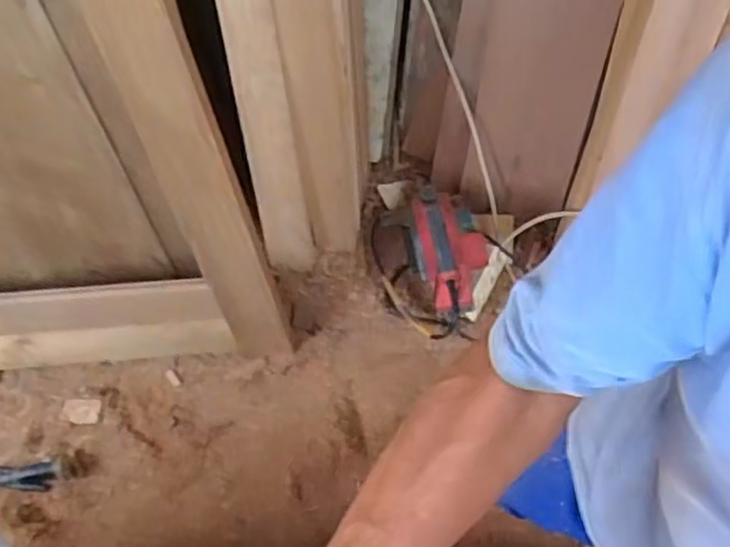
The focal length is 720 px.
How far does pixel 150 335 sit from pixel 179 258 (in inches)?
6.30

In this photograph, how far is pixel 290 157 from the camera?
1.43m

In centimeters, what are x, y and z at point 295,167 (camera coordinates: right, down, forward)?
(-12.8, -20.2, 144.6)

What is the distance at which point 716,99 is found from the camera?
0.25 metres

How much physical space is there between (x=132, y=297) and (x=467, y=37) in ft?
2.60

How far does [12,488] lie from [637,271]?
1.45 meters

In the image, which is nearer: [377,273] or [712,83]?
[712,83]

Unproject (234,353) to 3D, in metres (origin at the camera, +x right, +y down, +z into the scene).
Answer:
(-0.249, 0.164, 1.446)

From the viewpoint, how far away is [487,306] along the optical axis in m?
1.42

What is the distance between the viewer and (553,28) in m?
1.42

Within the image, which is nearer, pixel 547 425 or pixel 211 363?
pixel 547 425

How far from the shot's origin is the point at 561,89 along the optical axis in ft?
5.02

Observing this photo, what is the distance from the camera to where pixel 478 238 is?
4.686 feet

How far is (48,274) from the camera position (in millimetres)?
1505

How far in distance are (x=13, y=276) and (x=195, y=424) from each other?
457 millimetres

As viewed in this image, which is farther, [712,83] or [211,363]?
[211,363]

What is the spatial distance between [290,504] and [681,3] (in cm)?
109.5

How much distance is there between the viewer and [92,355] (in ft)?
4.94

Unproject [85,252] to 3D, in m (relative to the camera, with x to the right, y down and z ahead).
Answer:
(-0.535, -0.033, 1.476)

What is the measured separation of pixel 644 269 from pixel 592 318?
4.7cm

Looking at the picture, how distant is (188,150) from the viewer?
1.15 m

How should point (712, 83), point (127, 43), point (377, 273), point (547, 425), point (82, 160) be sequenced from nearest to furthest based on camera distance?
point (712, 83) < point (547, 425) < point (127, 43) < point (82, 160) < point (377, 273)

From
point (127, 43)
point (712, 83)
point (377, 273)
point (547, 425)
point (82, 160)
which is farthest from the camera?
point (377, 273)
